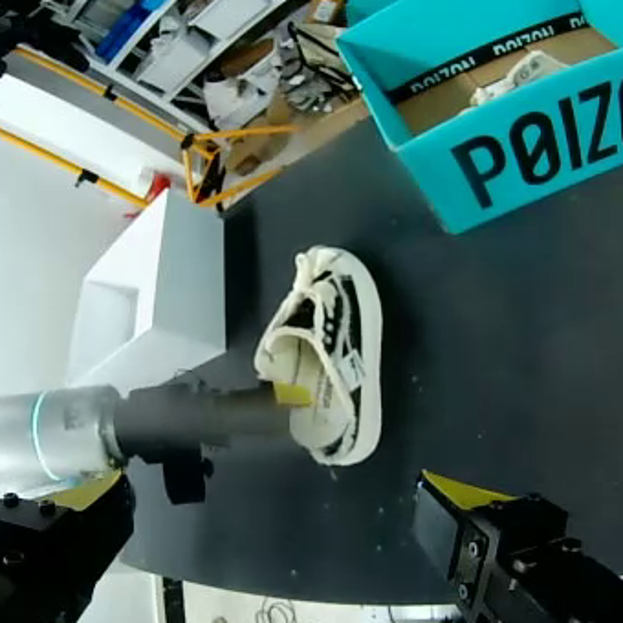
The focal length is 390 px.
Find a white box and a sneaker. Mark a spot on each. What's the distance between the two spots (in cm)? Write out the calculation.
White box: pixel (165, 66), depth ~ 169.1 cm
Sneaker: pixel (323, 336), depth ~ 38.3 cm
Offset in the image plane ~ 168.8 cm
Depth offset = 169.1 - 38.3 = 130.8 cm
Total distance = sqrt(offset in the image plane**2 + depth offset**2) = sqrt(168.8**2 + 130.8**2) = 213.5 cm
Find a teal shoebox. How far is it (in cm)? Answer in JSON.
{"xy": [438, 134], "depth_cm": 27.4}
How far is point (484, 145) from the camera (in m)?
0.277
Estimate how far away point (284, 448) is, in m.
0.488
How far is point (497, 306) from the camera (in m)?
0.347
